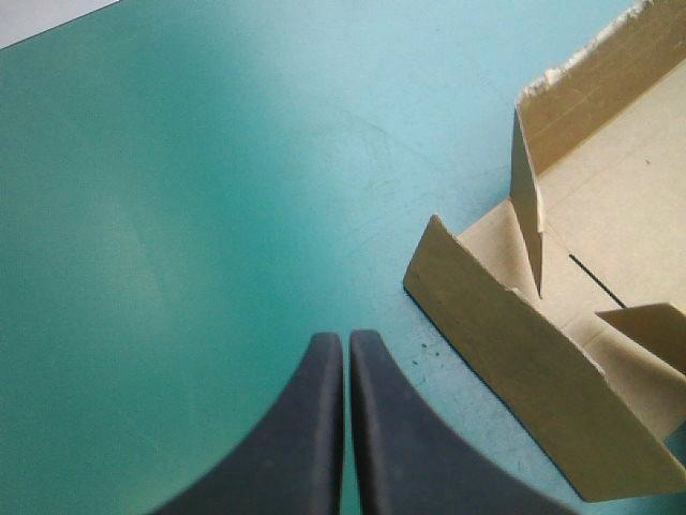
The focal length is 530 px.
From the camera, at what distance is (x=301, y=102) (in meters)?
0.456

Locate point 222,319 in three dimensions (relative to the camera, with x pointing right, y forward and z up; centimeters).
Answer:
(-8.6, 39.6, -6.6)

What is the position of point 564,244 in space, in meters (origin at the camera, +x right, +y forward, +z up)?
(0.162, 0.382, -0.009)

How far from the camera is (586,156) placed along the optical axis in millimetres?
403

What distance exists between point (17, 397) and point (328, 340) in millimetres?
383

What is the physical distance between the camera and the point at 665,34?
363 millimetres

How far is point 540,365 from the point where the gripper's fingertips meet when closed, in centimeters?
20.2

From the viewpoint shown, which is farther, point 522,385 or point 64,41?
point 64,41

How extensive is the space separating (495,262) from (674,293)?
0.116 m

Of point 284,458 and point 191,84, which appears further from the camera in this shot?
point 191,84

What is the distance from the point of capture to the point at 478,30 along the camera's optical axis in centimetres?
45.9

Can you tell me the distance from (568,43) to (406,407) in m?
0.440

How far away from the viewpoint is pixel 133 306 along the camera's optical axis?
409mm

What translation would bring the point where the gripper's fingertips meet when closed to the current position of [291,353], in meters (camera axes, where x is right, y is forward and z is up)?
(-0.035, 0.260, -0.057)

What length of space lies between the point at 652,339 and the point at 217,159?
340mm

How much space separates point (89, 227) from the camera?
1.440 feet

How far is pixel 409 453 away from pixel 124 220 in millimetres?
412

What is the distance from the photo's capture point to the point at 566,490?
1.078ft

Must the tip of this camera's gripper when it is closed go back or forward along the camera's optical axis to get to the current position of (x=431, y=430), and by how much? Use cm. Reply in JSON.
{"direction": "back", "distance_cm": 4.3}

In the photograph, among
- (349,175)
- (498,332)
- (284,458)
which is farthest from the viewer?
(349,175)

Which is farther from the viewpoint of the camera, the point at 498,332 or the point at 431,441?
the point at 498,332

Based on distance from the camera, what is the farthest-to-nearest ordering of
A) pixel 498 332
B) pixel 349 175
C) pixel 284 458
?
pixel 349 175 > pixel 498 332 > pixel 284 458

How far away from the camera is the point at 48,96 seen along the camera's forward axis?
1.625 feet

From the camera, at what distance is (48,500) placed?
0.367 metres

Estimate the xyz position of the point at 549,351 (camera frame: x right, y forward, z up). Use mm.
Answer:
(107, 271, -61)

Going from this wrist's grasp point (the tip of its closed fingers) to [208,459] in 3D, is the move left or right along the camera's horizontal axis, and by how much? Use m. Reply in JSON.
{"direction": "left", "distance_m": 0.090}

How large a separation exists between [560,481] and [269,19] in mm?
435
